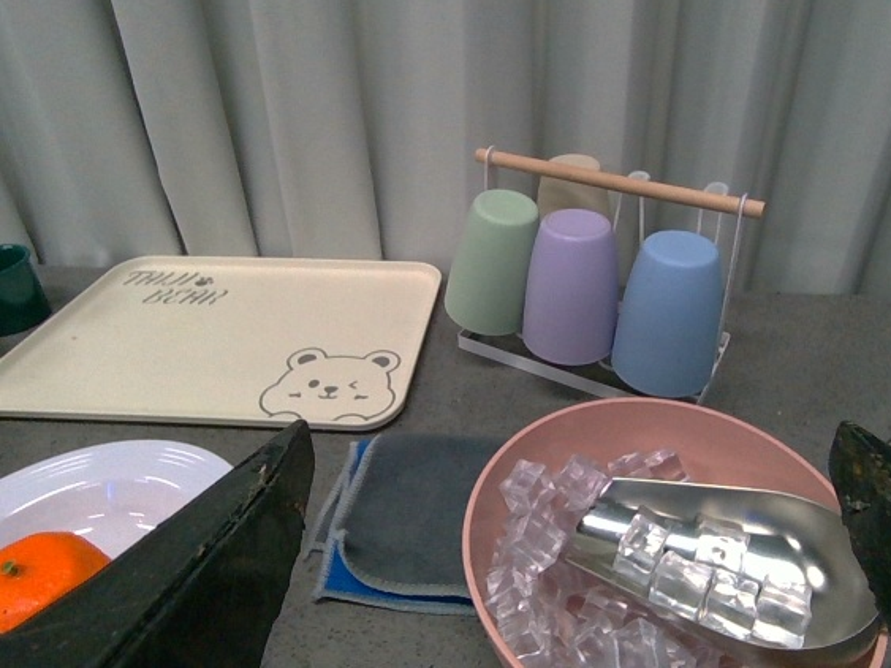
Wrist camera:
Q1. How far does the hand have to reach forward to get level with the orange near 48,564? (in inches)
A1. Roughly 5.7 in.

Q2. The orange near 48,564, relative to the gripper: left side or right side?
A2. Left.

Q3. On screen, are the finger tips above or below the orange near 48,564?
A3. Above.

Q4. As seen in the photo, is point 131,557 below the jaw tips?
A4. Yes.

